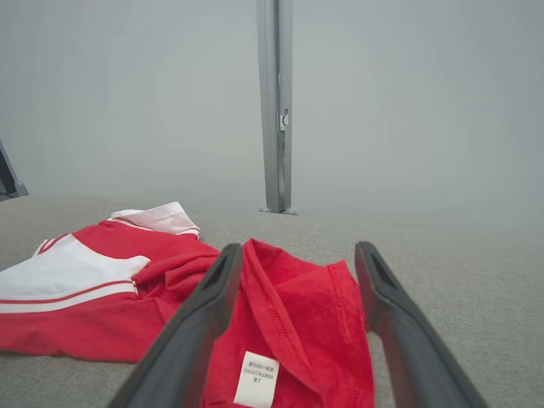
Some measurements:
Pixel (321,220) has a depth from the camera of 45.6 centimeters.
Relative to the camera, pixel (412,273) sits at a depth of 30.8 centimeters.
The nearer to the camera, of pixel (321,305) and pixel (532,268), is pixel (321,305).
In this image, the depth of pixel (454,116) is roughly 56.4 centimeters.
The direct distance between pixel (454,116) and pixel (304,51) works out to 34.3 centimeters.
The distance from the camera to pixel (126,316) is 23.6 centimeters.
